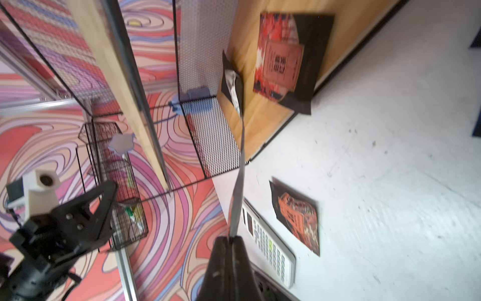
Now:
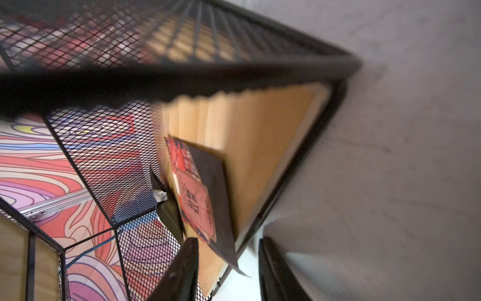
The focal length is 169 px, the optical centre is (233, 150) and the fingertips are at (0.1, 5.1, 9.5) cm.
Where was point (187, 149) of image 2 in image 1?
[291, 18]
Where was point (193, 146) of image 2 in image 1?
[300, 14]
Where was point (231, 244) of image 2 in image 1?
[311, 87]
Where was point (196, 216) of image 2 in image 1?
[279, 76]
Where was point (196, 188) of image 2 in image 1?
[289, 51]
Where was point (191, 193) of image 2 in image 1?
[282, 57]
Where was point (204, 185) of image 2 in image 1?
[302, 44]
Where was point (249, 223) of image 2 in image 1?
[333, 66]
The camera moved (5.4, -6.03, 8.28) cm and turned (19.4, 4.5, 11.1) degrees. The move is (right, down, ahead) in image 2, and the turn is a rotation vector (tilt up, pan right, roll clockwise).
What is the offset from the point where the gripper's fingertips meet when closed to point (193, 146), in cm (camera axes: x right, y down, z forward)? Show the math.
In image 1: (300, 14)
Lens distortion: small, but non-square pixels can throw off triangulation
Depth: about 10.1 cm
Right of the camera = (x - centre x) * depth / focal length = (193 - 233) * 10.1 / 169 = -2.4 cm
Down from the camera = (y - centre y) * depth / focal length = (146 - 150) * 10.1 / 169 = -0.2 cm
From the fingertips = (right, down, depth) - fingertips = (-2.4, -0.2, 10.1) - (0.1, 5.1, 9.5) = (-2.5, -5.3, 0.6) cm
Would closing now pinch that exact spot? no
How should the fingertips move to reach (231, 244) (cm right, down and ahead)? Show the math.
In image 1: (311, 87)
Lens distortion: small, but non-square pixels can throw off triangulation
Depth: about 9.3 cm
Right of the camera: about -0.1 cm
Down from the camera: about 4.8 cm
From the fingertips = (right, down, depth) - fingertips = (-0.1, 4.8, 9.3) - (0.1, 5.1, 9.5) = (-0.2, -0.3, -0.2) cm
Would closing now pinch that exact spot? yes
